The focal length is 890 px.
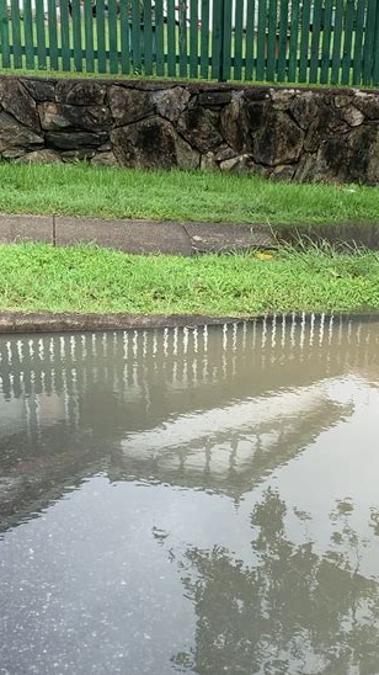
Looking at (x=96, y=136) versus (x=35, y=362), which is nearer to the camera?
(x=35, y=362)

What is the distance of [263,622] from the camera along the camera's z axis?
114 inches

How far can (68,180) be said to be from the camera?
31.6 ft

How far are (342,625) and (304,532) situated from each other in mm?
577

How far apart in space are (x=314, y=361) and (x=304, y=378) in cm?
30

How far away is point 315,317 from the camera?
6.16 m

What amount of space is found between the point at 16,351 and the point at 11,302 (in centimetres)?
58

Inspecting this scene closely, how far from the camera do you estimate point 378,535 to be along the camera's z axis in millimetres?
3448

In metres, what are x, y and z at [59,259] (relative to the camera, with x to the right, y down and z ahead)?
(-0.98, -0.59, 6.78)

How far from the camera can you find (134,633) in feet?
9.24

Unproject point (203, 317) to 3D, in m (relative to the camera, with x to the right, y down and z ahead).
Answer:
(0.09, -0.13, 5.94)

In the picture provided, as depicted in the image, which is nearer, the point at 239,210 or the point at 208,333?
the point at 208,333

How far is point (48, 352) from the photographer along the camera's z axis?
17.6ft

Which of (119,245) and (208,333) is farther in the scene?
(119,245)

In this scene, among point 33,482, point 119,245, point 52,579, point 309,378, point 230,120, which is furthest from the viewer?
point 230,120

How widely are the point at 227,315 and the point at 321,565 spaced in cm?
292

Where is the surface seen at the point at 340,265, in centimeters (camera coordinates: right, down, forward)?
(121, -57, 717)

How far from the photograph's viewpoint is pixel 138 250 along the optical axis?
739 centimetres

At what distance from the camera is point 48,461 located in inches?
158

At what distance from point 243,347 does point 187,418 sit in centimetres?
112

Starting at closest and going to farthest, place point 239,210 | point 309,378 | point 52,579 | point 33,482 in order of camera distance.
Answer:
point 52,579 → point 33,482 → point 309,378 → point 239,210

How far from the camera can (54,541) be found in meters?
3.35

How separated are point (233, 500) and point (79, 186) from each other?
618 cm
